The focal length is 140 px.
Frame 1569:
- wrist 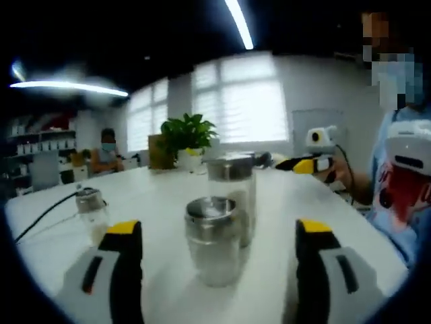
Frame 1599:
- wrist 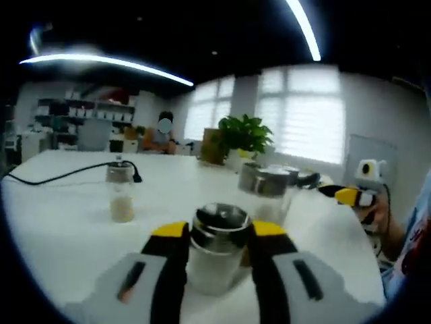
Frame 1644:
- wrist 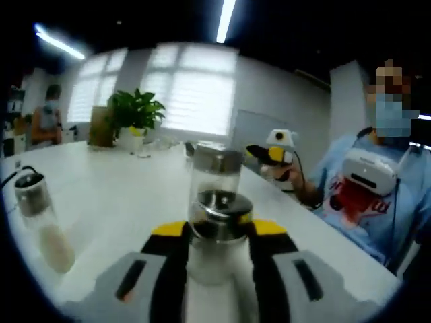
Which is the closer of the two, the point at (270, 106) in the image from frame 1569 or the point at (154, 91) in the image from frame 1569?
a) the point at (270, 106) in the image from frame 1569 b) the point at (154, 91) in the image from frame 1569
a
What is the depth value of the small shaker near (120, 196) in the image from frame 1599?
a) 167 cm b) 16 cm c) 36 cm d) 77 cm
b
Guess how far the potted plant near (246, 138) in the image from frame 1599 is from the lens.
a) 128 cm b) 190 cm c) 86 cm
c
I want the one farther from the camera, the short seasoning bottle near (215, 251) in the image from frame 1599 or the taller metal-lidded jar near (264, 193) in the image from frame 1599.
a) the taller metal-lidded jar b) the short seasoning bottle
a
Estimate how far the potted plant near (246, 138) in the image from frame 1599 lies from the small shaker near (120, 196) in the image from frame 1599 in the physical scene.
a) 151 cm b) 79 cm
b
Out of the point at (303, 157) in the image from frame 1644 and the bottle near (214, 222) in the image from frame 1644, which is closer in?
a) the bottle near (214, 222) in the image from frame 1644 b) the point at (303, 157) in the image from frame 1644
a
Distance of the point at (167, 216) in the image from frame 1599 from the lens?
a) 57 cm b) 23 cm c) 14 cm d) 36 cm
b
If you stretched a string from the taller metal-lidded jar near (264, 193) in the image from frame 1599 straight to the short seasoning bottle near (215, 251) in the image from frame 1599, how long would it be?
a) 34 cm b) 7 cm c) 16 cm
b
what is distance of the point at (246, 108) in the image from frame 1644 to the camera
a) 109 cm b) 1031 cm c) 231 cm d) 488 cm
c
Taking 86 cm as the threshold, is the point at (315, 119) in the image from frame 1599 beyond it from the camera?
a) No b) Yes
b
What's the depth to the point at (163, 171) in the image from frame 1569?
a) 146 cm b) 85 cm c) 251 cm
b
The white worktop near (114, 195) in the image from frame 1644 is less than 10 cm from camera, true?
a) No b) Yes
a
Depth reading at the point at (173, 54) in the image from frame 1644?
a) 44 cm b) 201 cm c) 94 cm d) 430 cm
b
